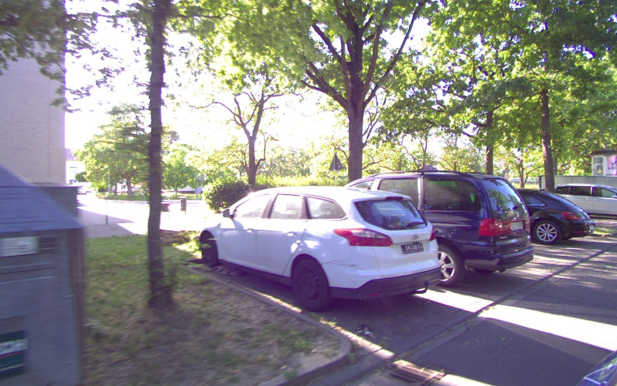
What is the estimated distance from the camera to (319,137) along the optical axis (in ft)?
84.6

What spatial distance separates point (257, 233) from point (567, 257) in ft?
23.2

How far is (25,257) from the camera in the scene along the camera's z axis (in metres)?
6.50

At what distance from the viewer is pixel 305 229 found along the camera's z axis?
491cm

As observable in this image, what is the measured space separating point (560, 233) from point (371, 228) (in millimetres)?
8991

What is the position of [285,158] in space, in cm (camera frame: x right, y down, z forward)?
(-402, -585, 6803)

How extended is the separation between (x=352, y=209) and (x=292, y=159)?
212 feet

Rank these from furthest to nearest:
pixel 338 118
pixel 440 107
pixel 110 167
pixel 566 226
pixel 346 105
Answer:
pixel 110 167 → pixel 338 118 → pixel 440 107 → pixel 346 105 → pixel 566 226

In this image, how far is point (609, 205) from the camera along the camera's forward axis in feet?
68.3

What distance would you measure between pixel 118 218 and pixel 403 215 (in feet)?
48.5

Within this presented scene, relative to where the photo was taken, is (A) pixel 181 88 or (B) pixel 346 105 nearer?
(A) pixel 181 88

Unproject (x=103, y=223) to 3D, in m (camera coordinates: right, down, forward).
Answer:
(-7.55, 1.07, 13.92)

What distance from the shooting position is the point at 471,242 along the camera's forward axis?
19.5 feet

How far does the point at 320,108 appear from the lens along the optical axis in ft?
81.3

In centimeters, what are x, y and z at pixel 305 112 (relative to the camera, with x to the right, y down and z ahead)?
(-18, -434, 2196)

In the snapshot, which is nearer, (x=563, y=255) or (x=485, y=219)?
(x=485, y=219)

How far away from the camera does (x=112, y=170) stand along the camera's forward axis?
51124 millimetres

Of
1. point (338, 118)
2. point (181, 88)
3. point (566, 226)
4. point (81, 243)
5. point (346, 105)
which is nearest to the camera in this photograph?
point (181, 88)

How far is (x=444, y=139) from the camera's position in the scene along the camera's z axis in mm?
34638

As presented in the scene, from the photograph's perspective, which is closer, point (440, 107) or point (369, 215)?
point (369, 215)

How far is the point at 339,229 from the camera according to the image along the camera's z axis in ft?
15.1

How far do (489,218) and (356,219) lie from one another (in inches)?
98.6

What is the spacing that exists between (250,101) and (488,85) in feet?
36.2
